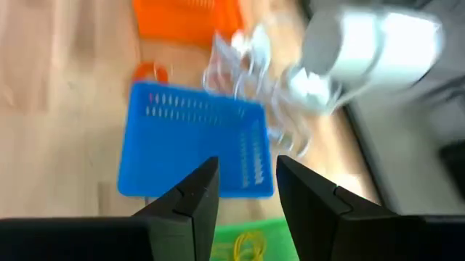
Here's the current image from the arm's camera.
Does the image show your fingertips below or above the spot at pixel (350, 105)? The fingertips appear below the spot at pixel (350, 105) in the image.
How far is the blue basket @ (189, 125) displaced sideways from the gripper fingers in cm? To line the gripper up with the blue basket @ (189, 125), it needs to move 6.4 cm to the left.
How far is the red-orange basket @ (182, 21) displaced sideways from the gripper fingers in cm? To line the gripper up with the red-orange basket @ (182, 21), it needs to move 7.5 cm to the left.
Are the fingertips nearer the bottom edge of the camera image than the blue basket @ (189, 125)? Yep.
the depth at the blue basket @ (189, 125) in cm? The range from the camera to the blue basket @ (189, 125) is 30.2 cm.
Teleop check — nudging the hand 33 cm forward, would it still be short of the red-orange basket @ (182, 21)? Nope
